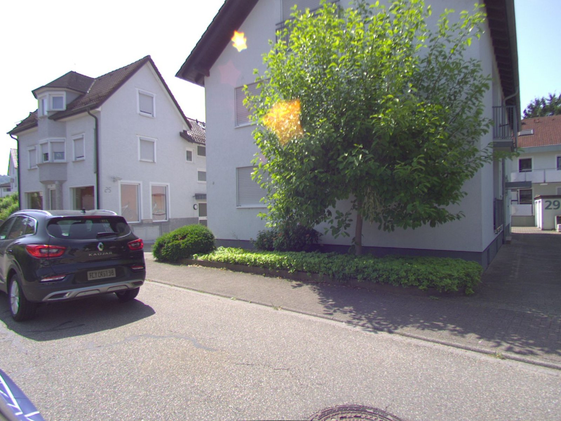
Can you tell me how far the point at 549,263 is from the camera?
9.34 m

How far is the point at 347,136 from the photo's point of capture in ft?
21.0

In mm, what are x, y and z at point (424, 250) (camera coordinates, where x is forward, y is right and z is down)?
(8655, 3570, 969)

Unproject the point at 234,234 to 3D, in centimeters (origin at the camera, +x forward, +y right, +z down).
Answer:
(1226, -161, 83)

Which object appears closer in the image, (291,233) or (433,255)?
(433,255)

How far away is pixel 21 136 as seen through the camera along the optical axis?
22.5m

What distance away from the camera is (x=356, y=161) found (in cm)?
587

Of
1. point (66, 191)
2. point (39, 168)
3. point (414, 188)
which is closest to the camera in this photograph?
point (414, 188)

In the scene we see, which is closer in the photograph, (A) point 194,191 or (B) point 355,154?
(B) point 355,154

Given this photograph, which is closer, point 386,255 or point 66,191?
point 386,255

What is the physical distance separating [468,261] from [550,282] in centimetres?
185

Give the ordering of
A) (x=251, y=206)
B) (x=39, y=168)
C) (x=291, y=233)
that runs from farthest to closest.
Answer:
(x=39, y=168) → (x=251, y=206) → (x=291, y=233)

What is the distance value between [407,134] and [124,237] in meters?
4.76

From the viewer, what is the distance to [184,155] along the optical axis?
22.1 meters

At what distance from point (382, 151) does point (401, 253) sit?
2.40m

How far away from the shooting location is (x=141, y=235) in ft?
16.3

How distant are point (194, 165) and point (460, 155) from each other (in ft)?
61.2

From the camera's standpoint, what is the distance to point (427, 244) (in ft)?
28.2

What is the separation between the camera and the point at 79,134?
18.7m

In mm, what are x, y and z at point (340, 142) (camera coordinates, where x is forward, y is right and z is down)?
(6387, 1100, -1210)

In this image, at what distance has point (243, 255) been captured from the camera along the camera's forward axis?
870 centimetres

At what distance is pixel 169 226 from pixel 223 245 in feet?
33.5

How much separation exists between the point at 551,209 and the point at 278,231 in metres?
23.5
